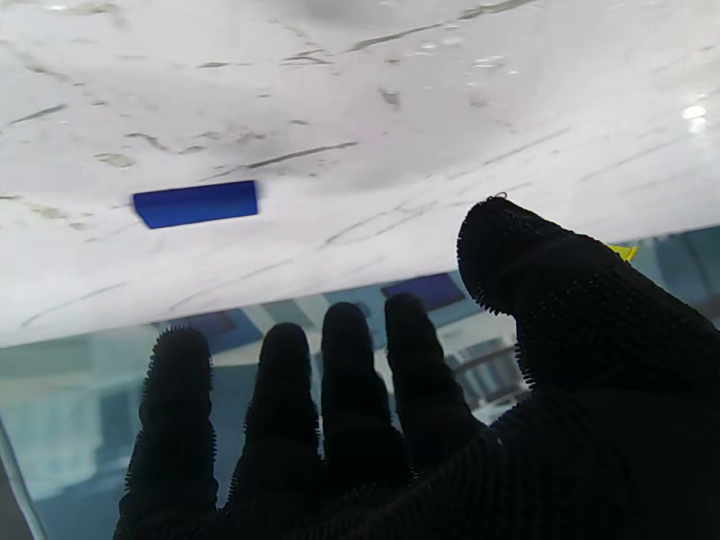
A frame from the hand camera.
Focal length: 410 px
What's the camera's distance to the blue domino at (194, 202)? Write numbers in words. six inches
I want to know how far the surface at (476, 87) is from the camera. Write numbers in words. five inches
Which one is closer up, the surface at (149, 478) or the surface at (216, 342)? the surface at (149, 478)
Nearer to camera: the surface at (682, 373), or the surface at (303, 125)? the surface at (682, 373)
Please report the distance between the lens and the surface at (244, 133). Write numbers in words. five inches
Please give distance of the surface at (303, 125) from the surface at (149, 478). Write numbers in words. four inches
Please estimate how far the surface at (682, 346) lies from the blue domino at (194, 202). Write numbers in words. six inches
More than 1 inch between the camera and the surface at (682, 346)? yep
